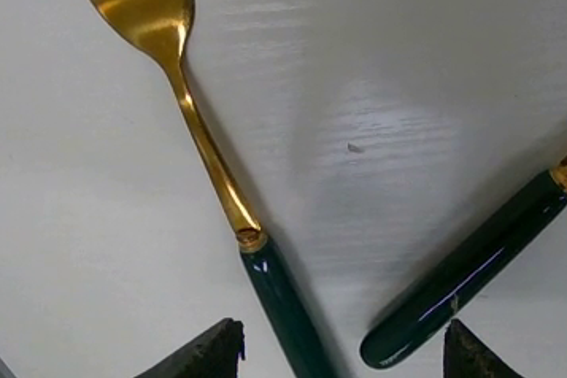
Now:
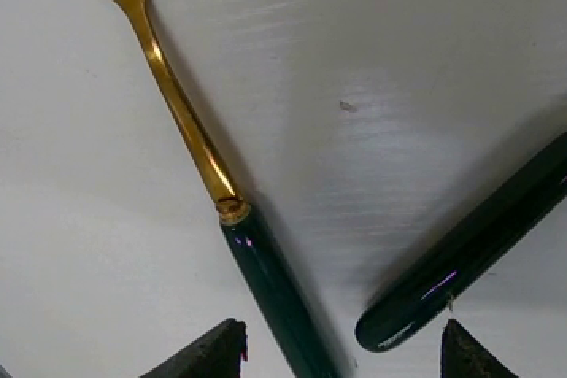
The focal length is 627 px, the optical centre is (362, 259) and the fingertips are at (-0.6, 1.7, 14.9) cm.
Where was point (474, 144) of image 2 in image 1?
[466, 180]
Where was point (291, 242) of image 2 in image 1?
[301, 267]
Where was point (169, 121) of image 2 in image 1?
[196, 160]
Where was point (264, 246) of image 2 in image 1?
[278, 272]
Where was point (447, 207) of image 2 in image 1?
[443, 235]
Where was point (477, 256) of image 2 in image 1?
[471, 279]
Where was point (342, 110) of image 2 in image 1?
[349, 152]
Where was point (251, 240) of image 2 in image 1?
[267, 267]
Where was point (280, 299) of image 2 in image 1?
[291, 320]
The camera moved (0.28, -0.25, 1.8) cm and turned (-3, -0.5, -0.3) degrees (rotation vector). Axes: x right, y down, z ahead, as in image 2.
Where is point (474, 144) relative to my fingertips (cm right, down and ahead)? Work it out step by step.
Match in image 1: (466, 180)
Lens distortion: small
Corrected for the turn = (466, 180) rotated by (3, 0.5, 0.3) degrees = (473, 147)
Shift in y = 147 − 144 = 3 px, too small to triangulate
Depth ≈ 13.8 cm
Right of the camera = (x − centre x) × depth ÷ focal length = (474 − 362) × 13.8 ÷ 627 = 2.5 cm
Down from the camera = (y − centre y) × depth ÷ focal length = (144 − 259) × 13.8 ÷ 627 = -2.5 cm
Offset = (right, down, depth) − fingertips = (2.5, -2.5, 13.8) − (-0.6, 1.7, 14.9) = (3.1, -4.2, -1.1) cm
Would closing now pinch that exact spot? no
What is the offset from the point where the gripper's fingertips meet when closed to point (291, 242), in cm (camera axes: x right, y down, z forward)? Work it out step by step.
Match in image 1: (301, 267)
Lens distortion: small
Corrected for the turn = (301, 267) rotated by (3, 0.5, 0.3) degrees = (307, 234)
Shift in x = 307 − 291 = 16 px
Pixels from centre = 307 − 362 = -55 px
Depth = (focal length × move right − pixels from centre × move ahead) ÷ shift = (627 × 0.28 − (-55) × 1.8) ÷ 16 = (175.56 − (-99)) ÷ 16 = 274.56 ÷ 16 = 17.2 cm
Right of the camera = (x − centre x) × depth ÷ focal length = (291 − 362) × 17.2 ÷ 627 = -1.9 cm
Down from the camera = (y − centre y) × depth ÷ focal length = (242 − 259) × 17.2 ÷ 627 = -0.5 cm
Offset = (right, down, depth) − fingertips = (-1.9, -0.5, 17.2) − (-0.6, 1.7, 14.9) = (-1.3, -2.2, 2.3) cm
Would closing now pinch that exact spot? no
